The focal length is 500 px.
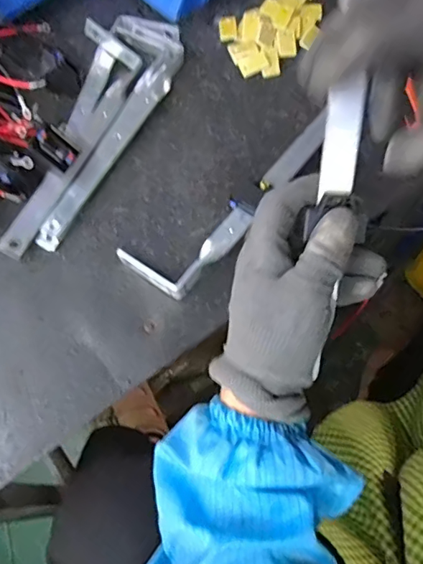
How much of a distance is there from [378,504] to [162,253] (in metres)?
0.316

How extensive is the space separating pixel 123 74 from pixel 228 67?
0.371 ft

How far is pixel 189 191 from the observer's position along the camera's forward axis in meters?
0.480

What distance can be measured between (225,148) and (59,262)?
0.643ft

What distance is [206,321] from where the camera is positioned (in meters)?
0.424

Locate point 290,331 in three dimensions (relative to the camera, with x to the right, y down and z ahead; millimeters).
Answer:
(44, 28, 278)

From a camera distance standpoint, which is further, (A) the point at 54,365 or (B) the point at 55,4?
(B) the point at 55,4

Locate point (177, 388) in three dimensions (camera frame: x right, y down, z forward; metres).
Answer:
(-0.078, 0.246, 1.145)

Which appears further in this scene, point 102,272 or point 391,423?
point 391,423

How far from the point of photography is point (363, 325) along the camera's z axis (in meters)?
1.223

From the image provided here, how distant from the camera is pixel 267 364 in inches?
11.01

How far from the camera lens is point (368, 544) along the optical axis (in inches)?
18.30

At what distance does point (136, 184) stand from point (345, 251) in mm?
249

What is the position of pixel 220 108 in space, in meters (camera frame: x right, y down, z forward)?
(0.009, -0.179, 0.511)

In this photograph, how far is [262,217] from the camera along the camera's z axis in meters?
0.319

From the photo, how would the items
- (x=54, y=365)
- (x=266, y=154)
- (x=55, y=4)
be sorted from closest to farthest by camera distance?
(x=54, y=365) → (x=266, y=154) → (x=55, y=4)

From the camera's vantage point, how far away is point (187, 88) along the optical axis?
52.4cm

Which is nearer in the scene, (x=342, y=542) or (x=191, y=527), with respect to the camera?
(x=191, y=527)

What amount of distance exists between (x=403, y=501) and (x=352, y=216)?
311 millimetres

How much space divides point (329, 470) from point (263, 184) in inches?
9.92

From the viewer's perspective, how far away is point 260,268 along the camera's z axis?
0.986 ft

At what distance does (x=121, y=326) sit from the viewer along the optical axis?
0.433m

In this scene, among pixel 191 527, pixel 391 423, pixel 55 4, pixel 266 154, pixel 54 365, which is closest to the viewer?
pixel 191 527
